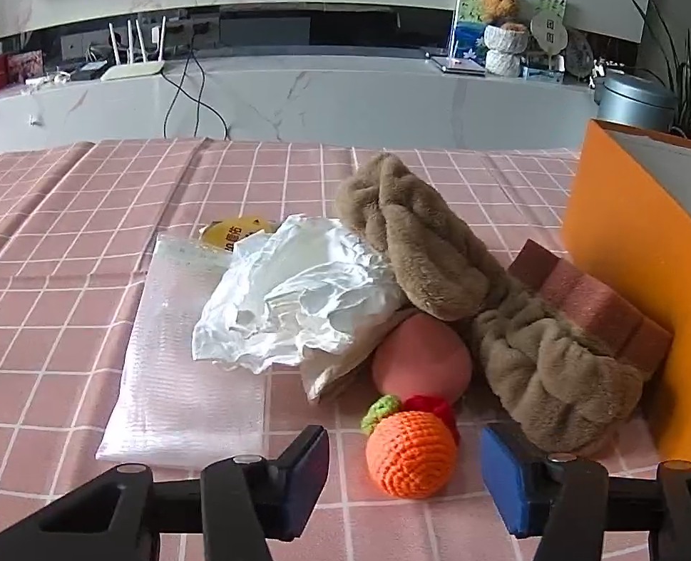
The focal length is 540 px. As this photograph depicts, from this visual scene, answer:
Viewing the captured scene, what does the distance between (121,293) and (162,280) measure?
101 mm

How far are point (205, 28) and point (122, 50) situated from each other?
0.947 feet

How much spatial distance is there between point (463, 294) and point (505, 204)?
0.988 ft

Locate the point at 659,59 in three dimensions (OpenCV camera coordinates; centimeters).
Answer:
(115.8, -86.4, 163.5)

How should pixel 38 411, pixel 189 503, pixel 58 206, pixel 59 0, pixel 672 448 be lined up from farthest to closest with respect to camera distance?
pixel 59 0
pixel 58 206
pixel 38 411
pixel 672 448
pixel 189 503

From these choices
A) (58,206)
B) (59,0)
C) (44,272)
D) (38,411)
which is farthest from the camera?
(59,0)

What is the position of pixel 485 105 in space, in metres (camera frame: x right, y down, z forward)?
(0.418, -0.541, 1.525)

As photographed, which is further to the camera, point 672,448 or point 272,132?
point 272,132

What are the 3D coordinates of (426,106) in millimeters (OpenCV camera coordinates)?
(235, -524, 1526)

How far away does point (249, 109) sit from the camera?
1.50 metres

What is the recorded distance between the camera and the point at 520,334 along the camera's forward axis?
0.26 m

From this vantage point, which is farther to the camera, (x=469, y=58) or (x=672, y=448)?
(x=469, y=58)

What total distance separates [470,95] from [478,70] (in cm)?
10.5

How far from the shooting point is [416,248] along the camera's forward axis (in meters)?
0.26

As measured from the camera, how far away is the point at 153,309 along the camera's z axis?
1.008 ft

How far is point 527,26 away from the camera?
1.55 m

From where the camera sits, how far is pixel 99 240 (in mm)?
457

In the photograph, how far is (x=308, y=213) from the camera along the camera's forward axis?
1.642 feet

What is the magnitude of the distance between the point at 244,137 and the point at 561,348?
1.46m

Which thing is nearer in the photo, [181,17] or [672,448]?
[672,448]

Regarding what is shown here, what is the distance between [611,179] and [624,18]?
5.569 ft

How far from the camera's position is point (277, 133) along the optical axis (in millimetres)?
1555

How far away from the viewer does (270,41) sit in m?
1.63
